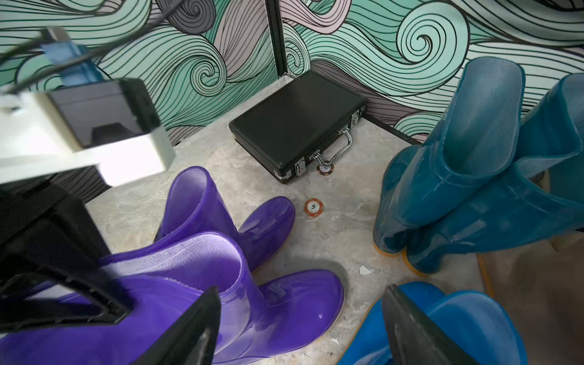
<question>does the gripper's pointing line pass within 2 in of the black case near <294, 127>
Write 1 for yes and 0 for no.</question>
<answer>1</answer>
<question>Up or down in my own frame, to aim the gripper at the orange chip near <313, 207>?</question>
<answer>down</answer>
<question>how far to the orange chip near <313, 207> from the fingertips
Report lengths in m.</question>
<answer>0.341 m</answer>
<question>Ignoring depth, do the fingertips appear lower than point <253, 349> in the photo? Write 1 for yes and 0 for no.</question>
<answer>0</answer>
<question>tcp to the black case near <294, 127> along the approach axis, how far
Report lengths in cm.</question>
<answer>42.1 cm</answer>
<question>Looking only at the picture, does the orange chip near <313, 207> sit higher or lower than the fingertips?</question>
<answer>higher</answer>
